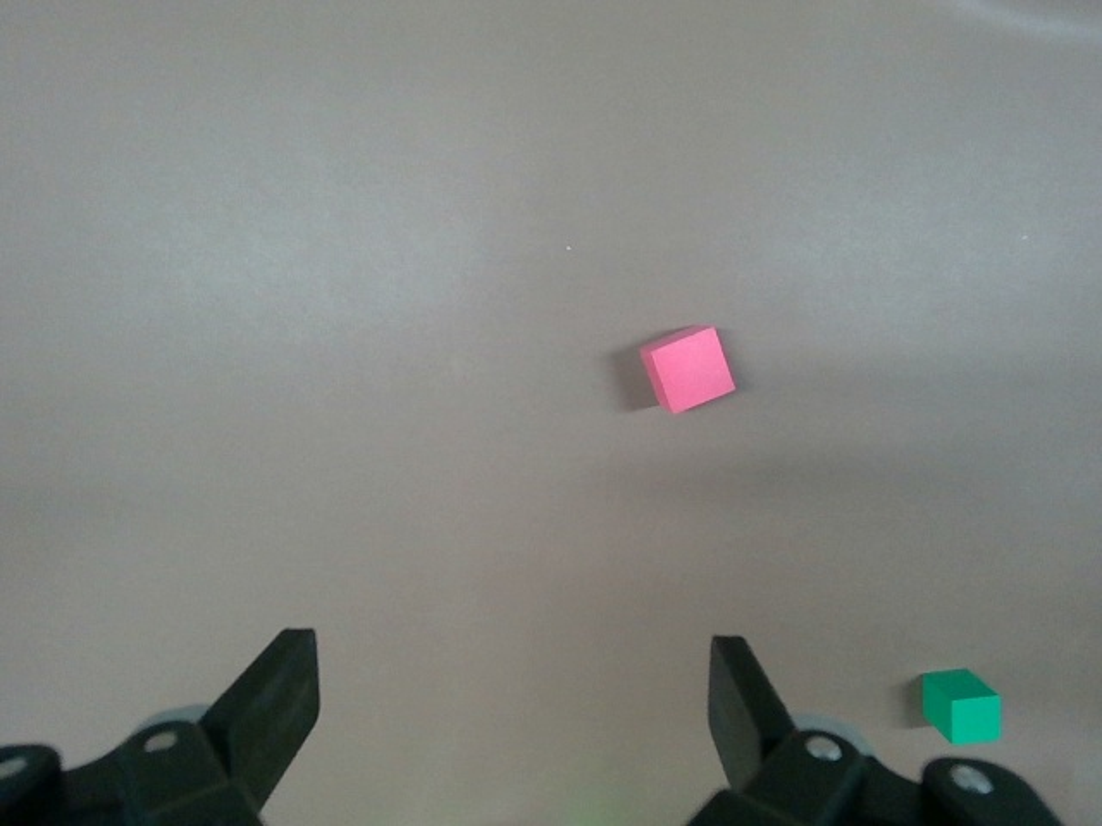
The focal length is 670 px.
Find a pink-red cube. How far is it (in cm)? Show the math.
Pixel: (686, 362)
Edge pixels: (675, 334), (702, 403)
Span in pixels = √((702 − 675)² + (403 − 334)²) = 74 px
Physical span ≈ 6.5 cm
Depth = focal length × physical span ÷ span in pixels = 670 × 6.5 ÷ 74 = 58.9 cm
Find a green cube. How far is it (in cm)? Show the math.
Pixel: (961, 706)
Edge pixels: (961, 670), (961, 744)
Span in pixels = 744 − 670 = 74 px
Physical span ≈ 7.3 cm
Depth = focal length × physical span ÷ span in pixels = 670 × 7.3 ÷ 74 = 66.1 cm
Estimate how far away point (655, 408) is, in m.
0.644
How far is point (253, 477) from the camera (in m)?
0.642
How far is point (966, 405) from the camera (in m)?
0.655
